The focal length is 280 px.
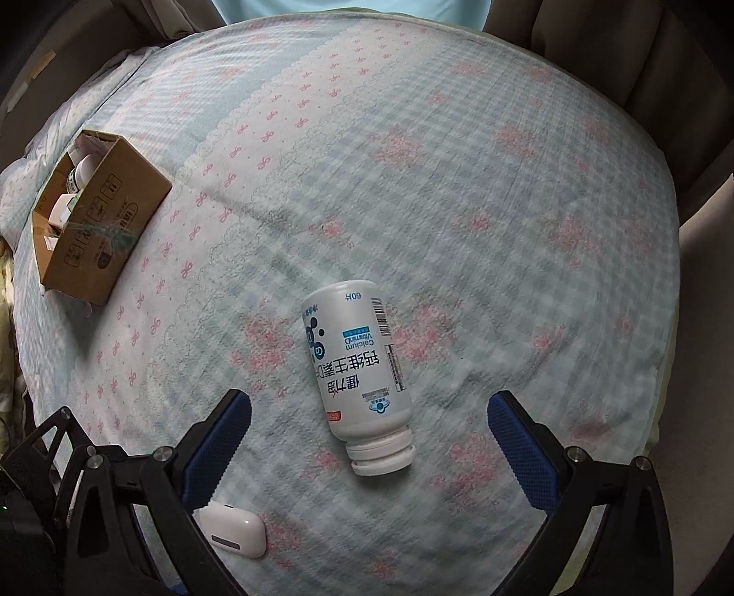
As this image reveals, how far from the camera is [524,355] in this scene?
167mm

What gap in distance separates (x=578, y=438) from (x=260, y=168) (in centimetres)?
34.8

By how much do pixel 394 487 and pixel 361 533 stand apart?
46mm

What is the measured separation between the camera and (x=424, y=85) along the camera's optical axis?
9.28 inches

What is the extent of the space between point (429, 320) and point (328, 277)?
0.248 feet

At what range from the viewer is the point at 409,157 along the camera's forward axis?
0.210 m

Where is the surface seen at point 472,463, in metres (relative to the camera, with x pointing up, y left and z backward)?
(-0.098, -0.069, -0.156)

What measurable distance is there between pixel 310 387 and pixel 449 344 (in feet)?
0.314

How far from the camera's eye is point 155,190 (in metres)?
0.224

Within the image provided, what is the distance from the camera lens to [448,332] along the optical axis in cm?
17.9

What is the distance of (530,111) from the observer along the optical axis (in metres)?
0.217

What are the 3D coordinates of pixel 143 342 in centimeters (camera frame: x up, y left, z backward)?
(-2.7, 21.1, -20.3)

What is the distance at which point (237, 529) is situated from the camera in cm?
14.6

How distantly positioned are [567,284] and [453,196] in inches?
4.42

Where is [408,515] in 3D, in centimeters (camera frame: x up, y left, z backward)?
(-13.5, -2.8, -15.2)

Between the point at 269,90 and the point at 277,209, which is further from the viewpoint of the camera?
the point at 269,90

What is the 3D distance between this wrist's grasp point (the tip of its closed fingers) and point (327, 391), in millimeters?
26

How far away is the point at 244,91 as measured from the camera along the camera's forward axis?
26.8 centimetres

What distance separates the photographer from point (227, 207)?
222mm

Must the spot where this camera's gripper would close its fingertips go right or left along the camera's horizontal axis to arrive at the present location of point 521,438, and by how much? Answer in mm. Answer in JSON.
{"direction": "right", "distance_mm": 53}

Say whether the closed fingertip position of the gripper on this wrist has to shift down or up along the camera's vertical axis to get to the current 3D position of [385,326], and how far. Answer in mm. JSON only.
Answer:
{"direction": "up", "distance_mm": 30}

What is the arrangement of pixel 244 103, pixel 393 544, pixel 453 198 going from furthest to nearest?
pixel 244 103 → pixel 453 198 → pixel 393 544

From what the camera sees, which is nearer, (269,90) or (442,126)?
(442,126)

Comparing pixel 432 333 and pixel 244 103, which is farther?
pixel 244 103

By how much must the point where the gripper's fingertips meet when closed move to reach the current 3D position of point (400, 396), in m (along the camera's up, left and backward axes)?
(-0.006, -0.016, -0.012)

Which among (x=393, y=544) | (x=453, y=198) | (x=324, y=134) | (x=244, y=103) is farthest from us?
(x=244, y=103)

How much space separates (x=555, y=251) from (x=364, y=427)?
189 mm
